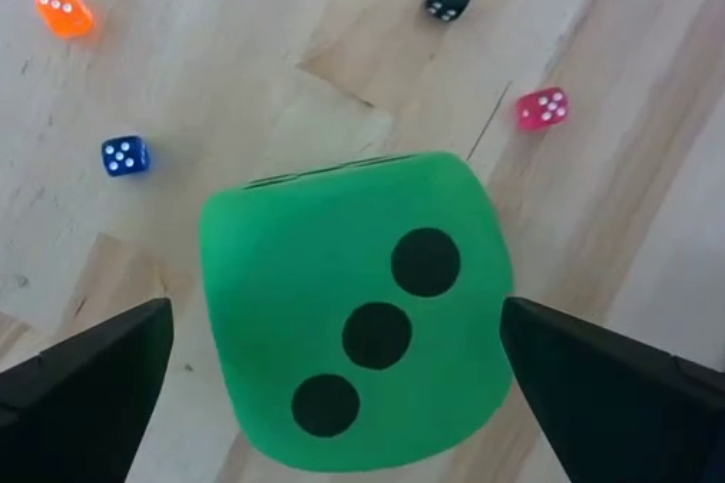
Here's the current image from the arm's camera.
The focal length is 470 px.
Which direction, right or left, must x grow across the image so that the green die at column 356, row 262 gets a larger x than the orange-red die at column 62, row 9?
Answer:
Right
If I poke the left side of the green die at column 356, row 262, as seen in the image, does it move closer to the orange-red die at column 62, row 9?
Answer:
No
If a banner gradually covered the image from the top down, which of the green die at column 356, row 262 or the orange-red die at column 62, row 9 would be hidden first?
Answer:
The orange-red die
Ranking the objects by how close they appear to the image's bottom edge, closest first, does the orange-red die at column 62, row 9 rank above the green die at column 356, row 262?
Answer:
No
Towing the green die at column 356, row 262 and the orange-red die at column 62, row 9 away from the lens together, is the green die at column 356, row 262 the trailing one?
Answer:
Yes
